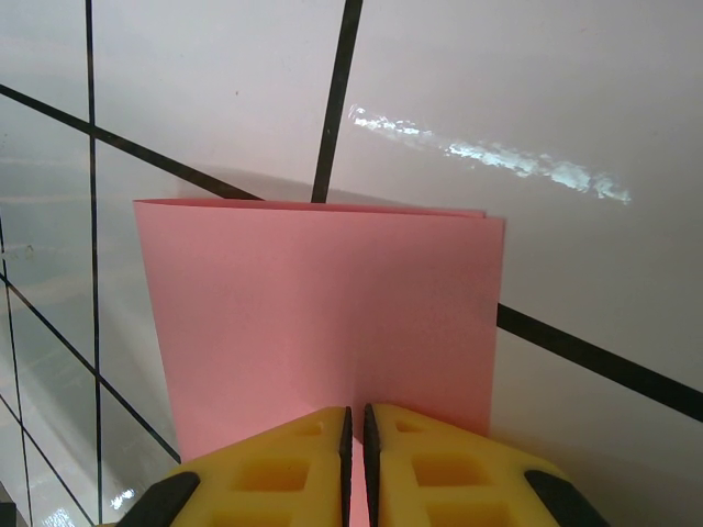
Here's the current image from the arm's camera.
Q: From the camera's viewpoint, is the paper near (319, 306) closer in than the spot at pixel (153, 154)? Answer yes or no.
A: Yes
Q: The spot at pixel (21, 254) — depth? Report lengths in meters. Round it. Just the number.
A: 0.21
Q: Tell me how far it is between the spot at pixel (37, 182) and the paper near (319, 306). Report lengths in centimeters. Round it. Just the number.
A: 16
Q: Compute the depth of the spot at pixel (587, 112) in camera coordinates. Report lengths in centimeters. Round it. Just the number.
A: 6
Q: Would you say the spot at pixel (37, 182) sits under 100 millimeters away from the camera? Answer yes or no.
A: No
